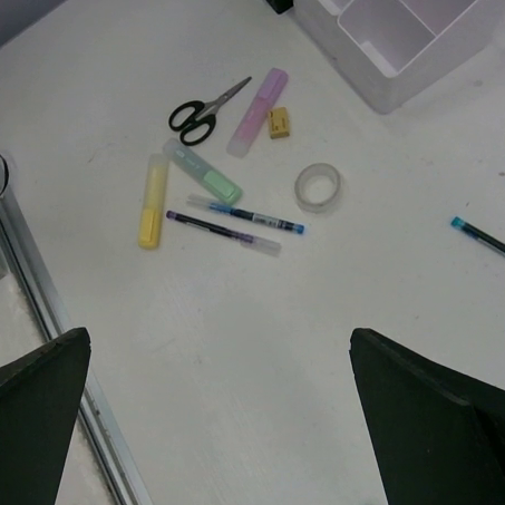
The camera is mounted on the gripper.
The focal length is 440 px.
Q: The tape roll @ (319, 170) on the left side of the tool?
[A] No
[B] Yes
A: [A]
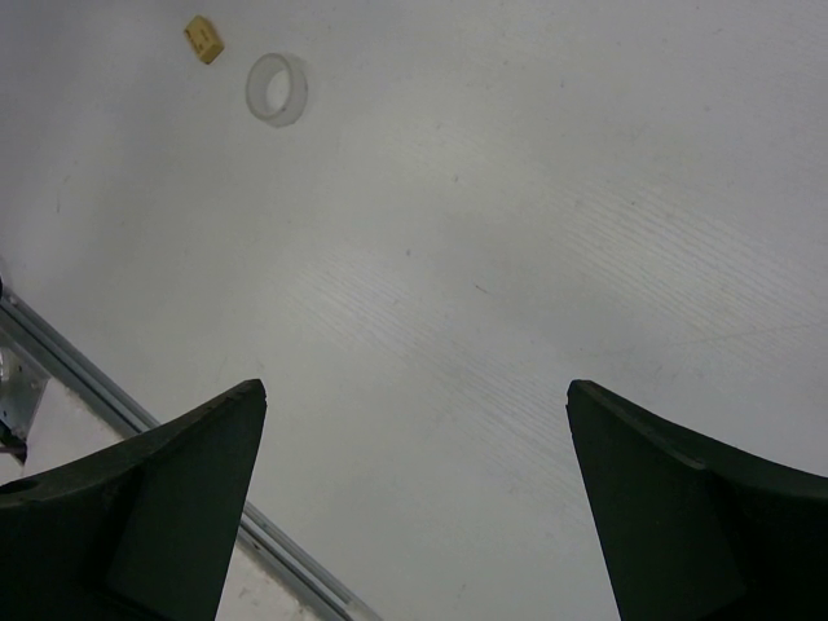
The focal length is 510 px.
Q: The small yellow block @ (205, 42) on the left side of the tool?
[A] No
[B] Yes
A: [B]
